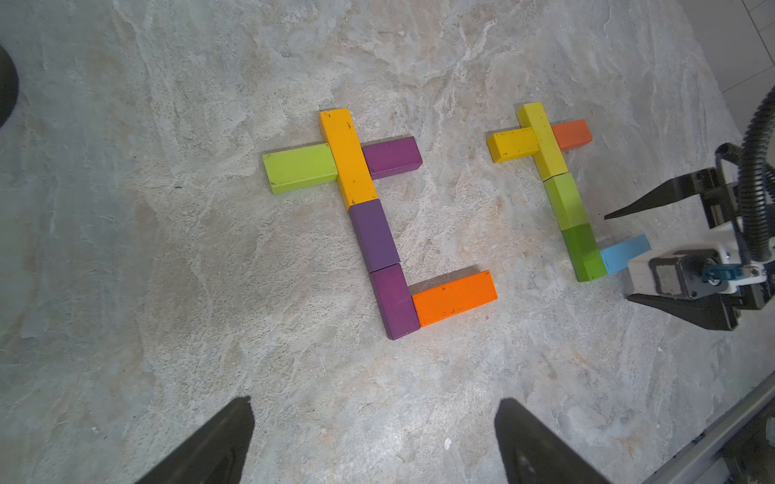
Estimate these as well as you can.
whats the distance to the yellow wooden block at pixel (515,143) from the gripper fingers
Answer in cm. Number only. 31.3
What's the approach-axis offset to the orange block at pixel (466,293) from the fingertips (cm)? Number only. 15.0
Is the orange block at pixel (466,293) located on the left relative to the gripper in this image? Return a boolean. False
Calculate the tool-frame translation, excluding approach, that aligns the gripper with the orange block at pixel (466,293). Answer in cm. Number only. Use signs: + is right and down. 8.5, 5.9
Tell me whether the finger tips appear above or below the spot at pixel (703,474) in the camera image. Above
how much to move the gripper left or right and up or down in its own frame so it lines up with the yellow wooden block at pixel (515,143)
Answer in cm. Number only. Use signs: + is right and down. 15.7, -5.4
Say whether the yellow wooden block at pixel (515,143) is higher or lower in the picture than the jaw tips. Higher
